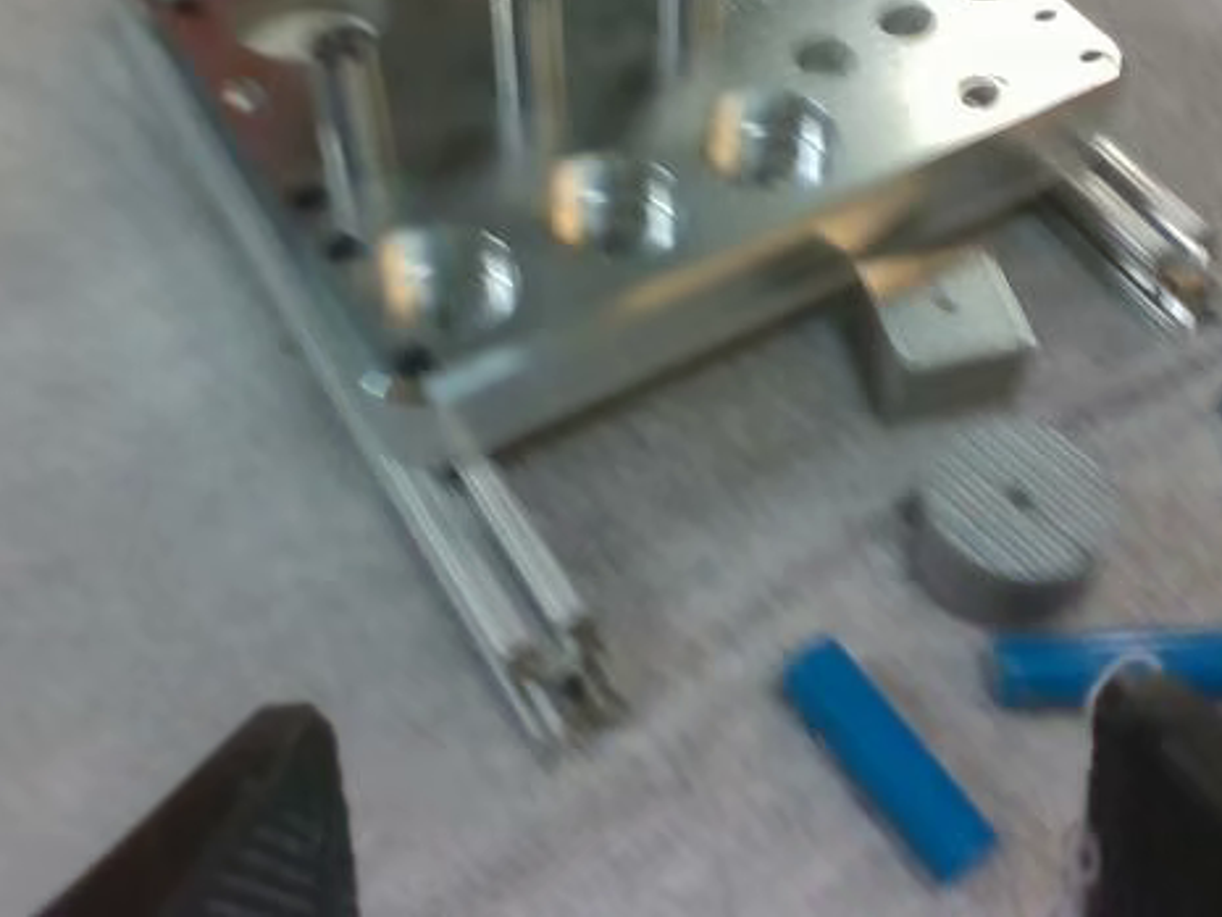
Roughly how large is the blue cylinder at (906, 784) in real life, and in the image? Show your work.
Real span ≈ 6.4 cm
Edge pixels: (796, 653), (973, 864)
Apparent span = √((973 - 796)² + (864 - 653)²) = 275 px
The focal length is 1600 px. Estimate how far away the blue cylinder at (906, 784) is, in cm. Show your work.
Depth = focal length · real span / apparent span = 1600 · 6.4 / 275 = 37.2 cm
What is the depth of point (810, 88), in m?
0.470
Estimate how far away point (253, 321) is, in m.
0.488
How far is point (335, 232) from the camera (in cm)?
43.5
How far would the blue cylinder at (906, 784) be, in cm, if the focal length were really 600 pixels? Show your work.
Depth = focal length · real span / apparent span = 600 · 6.4 / 275 = 14.0 cm
